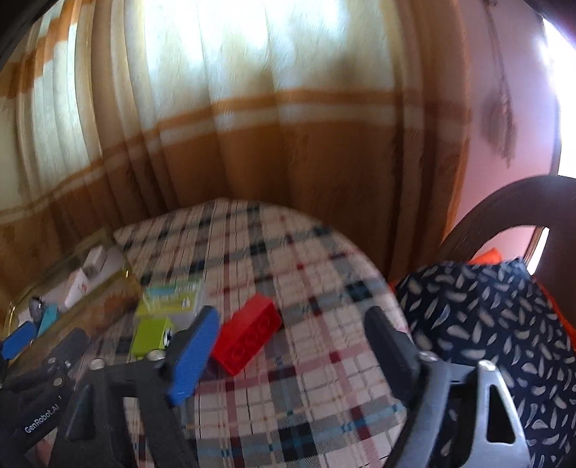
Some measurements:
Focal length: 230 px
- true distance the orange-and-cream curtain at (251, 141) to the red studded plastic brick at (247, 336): 39.8 cm
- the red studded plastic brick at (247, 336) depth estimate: 15.5 cm
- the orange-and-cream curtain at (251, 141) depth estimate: 44.4 cm
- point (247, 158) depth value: 45.3 cm
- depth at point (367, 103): 35.8 cm
